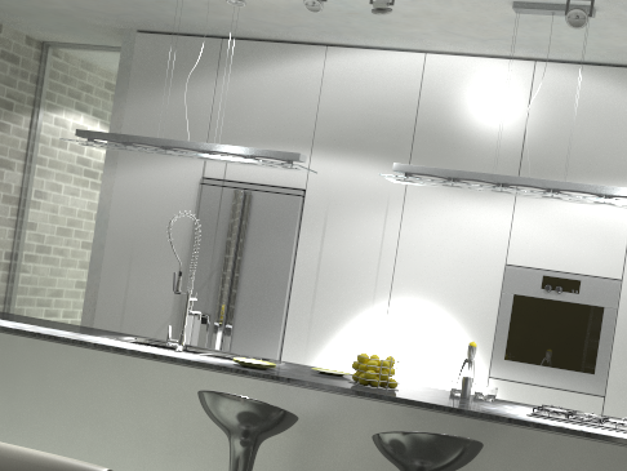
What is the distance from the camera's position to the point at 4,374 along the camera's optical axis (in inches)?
234

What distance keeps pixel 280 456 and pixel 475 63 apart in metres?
3.01

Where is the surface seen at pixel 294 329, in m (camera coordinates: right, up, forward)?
(-0.12, -0.62, 7.44)

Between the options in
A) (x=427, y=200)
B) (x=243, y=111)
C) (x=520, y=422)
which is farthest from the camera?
(x=243, y=111)

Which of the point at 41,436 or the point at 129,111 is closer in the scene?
the point at 41,436

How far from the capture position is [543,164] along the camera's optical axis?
6.98m

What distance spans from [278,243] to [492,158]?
4.90ft

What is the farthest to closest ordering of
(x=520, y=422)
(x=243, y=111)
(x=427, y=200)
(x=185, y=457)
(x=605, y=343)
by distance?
(x=243, y=111) → (x=427, y=200) → (x=605, y=343) → (x=185, y=457) → (x=520, y=422)

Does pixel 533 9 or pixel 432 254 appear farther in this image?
pixel 432 254

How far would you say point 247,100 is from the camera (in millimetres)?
7704

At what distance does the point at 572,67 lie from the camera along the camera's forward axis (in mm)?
6973

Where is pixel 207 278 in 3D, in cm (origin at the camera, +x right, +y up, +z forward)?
(-71, -29, 765)

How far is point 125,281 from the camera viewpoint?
7.90 metres

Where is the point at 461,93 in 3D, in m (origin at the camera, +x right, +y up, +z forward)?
(0.93, 0.89, 7.20)

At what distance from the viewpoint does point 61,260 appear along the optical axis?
885cm

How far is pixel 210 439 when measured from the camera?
5515 mm

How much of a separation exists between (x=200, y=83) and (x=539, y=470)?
395 centimetres

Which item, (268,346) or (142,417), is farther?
(268,346)

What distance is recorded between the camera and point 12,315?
6855 mm

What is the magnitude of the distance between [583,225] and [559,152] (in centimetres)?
47

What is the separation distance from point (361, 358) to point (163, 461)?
1.10m

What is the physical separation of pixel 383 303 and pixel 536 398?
1118mm

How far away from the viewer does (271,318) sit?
7.46 m
